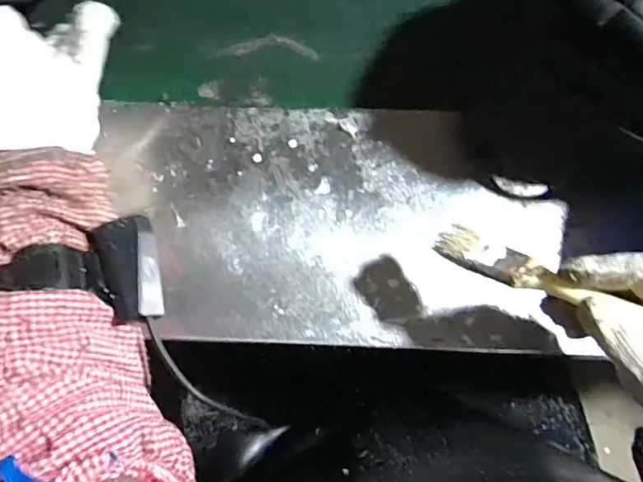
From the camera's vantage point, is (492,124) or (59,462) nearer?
(59,462)

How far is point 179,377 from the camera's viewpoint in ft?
1.108

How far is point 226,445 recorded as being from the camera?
59.1cm

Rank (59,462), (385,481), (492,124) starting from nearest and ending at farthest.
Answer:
(59,462) → (385,481) → (492,124)

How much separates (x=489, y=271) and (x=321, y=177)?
0.591 ft

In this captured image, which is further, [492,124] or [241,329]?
[492,124]

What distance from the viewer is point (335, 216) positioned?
0.463 meters

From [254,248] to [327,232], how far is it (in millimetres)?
66

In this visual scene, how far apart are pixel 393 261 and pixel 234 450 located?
30.2 cm

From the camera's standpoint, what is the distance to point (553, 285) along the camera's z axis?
34.2cm

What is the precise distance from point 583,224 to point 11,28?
0.495m

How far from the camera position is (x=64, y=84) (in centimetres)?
40.6

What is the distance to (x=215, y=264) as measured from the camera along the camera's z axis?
1.480 ft

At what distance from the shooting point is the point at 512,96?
1.489 ft

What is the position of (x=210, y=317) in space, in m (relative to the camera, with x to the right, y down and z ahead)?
(-0.096, 0.066, 0.442)

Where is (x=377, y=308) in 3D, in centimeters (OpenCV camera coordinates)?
(4.8, 5.8, 44.6)

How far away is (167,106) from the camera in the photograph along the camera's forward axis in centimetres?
48.8

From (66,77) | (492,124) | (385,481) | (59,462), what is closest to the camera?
(59,462)

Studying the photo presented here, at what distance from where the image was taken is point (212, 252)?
45.3 centimetres

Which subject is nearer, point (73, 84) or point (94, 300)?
point (94, 300)

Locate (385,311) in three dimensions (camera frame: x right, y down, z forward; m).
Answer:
(0.055, 0.060, 0.445)

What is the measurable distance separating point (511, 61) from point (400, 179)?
0.440 ft

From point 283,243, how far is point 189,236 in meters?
0.084
